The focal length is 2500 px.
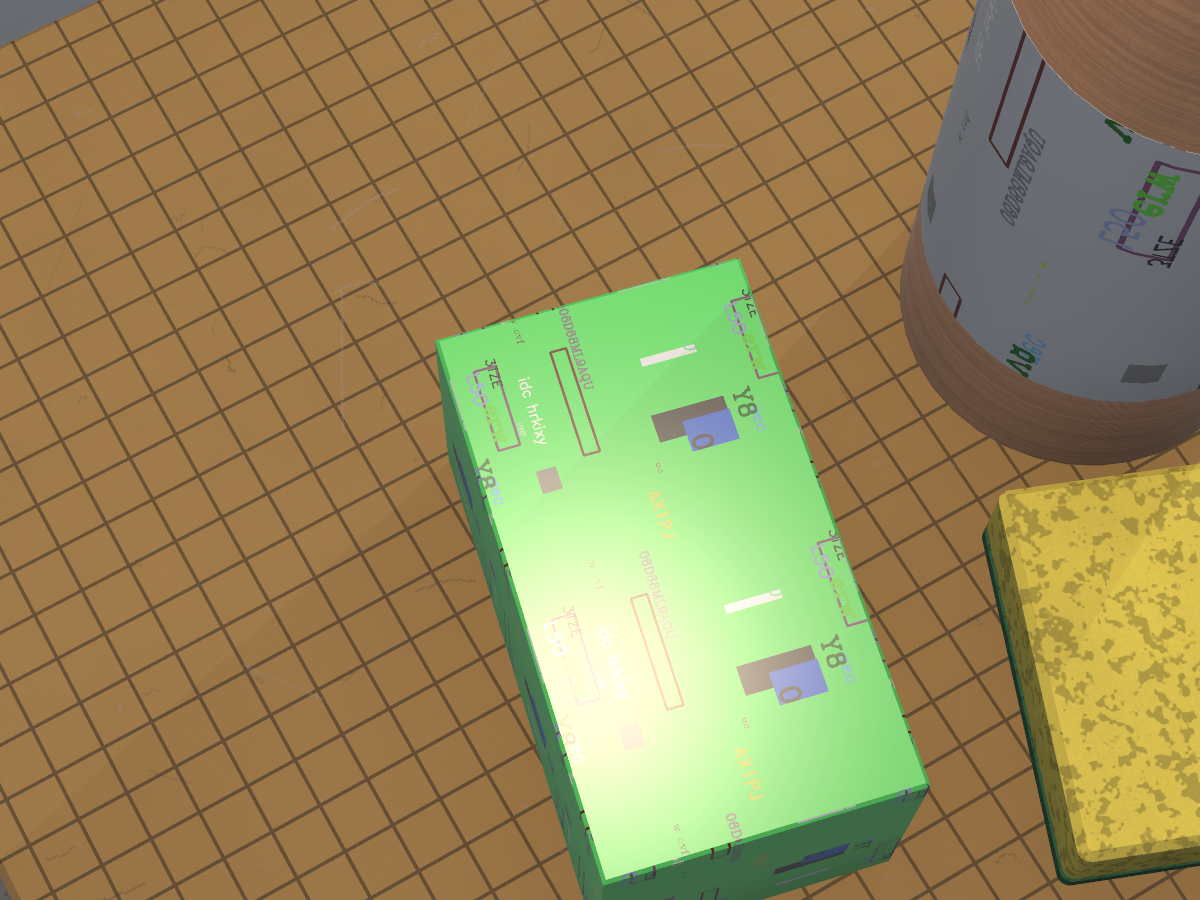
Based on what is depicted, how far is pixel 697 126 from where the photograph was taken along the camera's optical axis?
2.086ft

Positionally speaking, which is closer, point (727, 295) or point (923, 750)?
point (727, 295)

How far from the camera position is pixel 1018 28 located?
0.471 meters

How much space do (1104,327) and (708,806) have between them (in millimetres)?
134

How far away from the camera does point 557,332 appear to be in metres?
0.536

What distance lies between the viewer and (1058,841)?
0.559m

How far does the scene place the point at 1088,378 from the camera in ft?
1.826

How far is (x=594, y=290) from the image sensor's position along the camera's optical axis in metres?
0.619

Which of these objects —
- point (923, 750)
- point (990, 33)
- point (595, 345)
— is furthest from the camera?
point (923, 750)

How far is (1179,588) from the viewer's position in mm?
563

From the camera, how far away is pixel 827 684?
508 mm

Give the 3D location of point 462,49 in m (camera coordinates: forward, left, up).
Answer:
(0.643, 0.035, 0.103)

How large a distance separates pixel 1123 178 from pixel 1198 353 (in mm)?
81

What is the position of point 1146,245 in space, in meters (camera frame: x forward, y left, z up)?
(0.495, -0.108, 0.040)

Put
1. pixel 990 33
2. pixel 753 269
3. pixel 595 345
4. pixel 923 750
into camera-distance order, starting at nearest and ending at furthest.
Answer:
pixel 990 33 → pixel 595 345 → pixel 923 750 → pixel 753 269

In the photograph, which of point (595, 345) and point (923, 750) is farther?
point (923, 750)

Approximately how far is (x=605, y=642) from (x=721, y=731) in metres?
0.030

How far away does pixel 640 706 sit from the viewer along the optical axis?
506 millimetres

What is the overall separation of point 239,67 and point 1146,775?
0.286 m

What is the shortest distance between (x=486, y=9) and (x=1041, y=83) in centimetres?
21.3

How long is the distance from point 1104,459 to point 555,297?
0.455ft

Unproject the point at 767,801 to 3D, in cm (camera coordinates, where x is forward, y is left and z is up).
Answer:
(49.9, -3.3, -7.0)
